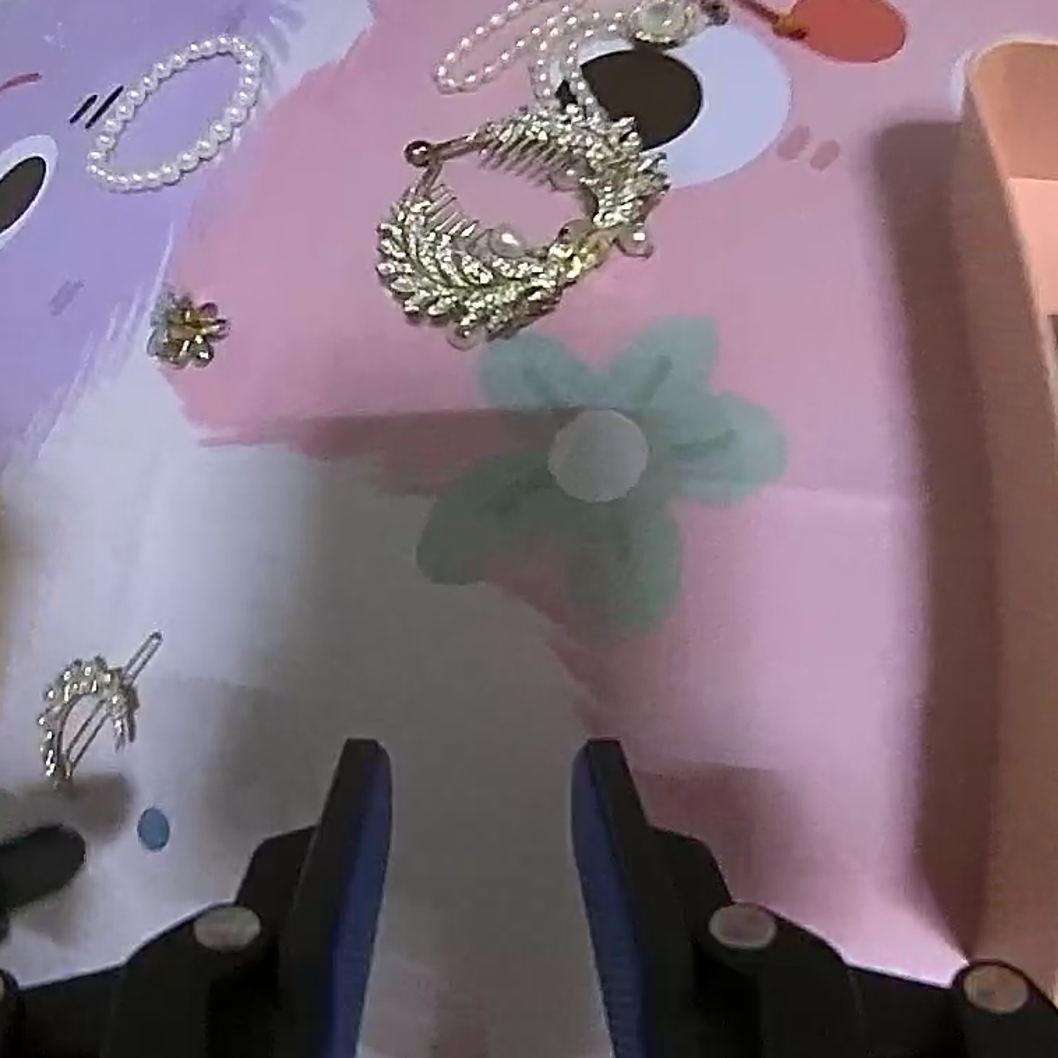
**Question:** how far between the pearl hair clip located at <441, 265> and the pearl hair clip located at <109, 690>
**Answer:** Around 5.4 inches.

